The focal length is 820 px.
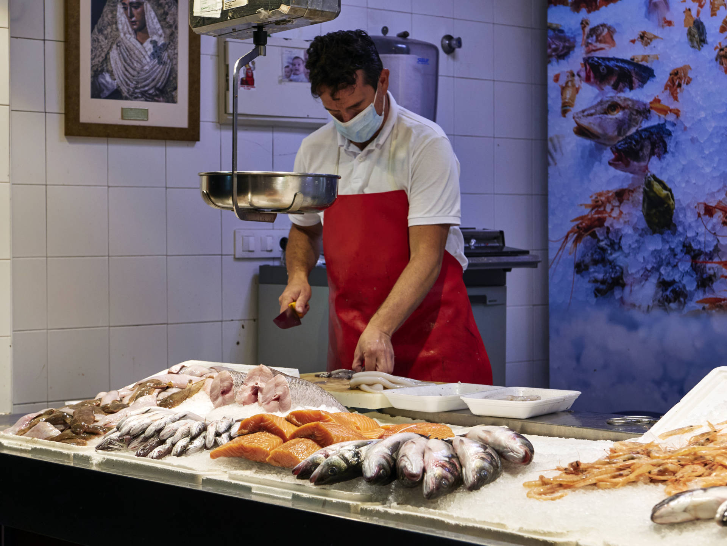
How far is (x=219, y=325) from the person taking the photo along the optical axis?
3982 mm

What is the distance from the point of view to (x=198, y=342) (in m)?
3.94

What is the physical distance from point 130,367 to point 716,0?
328 centimetres

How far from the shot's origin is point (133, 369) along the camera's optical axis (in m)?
3.78

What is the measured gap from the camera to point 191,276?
3.91 m

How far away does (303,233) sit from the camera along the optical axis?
3.11m

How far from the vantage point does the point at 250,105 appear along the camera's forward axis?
393cm

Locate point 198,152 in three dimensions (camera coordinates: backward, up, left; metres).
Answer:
(-3.89, 0.57, 0.78)

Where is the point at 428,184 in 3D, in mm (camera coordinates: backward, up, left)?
(-2656, 285, -211)

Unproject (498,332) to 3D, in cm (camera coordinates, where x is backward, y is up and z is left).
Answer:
(-400, -29, -66)

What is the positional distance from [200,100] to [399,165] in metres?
1.52

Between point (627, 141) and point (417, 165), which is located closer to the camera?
point (417, 165)

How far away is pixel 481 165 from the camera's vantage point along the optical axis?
484cm

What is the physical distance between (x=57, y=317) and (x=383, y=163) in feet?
5.66

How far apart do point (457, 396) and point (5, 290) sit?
6.10ft

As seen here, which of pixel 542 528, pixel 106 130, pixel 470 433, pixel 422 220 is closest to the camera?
pixel 542 528

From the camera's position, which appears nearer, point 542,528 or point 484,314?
point 542,528

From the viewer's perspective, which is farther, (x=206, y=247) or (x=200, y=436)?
(x=206, y=247)

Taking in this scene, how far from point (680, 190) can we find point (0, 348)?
126 inches

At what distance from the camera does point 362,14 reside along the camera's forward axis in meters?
4.36

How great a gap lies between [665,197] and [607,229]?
363 millimetres

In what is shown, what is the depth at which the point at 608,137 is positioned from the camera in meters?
4.43

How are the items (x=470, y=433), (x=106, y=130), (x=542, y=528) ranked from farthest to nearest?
1. (x=106, y=130)
2. (x=470, y=433)
3. (x=542, y=528)
